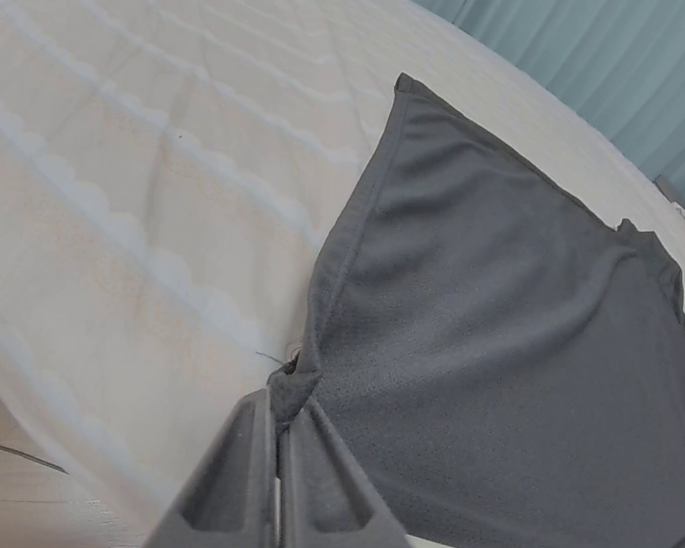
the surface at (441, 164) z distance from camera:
0.281 meters
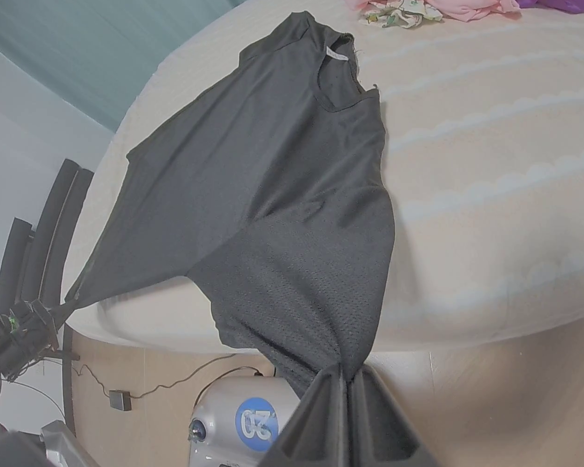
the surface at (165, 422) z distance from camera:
0.815 meters
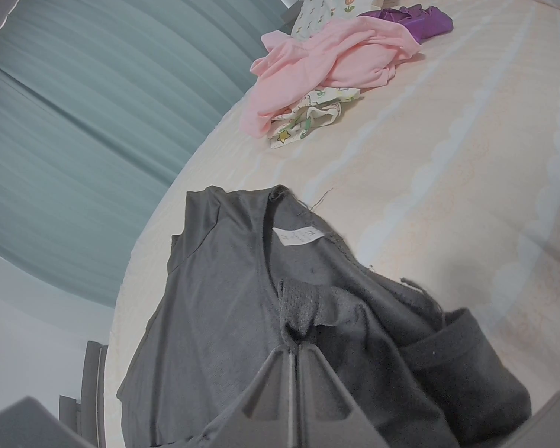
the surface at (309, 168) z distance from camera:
0.198 meters
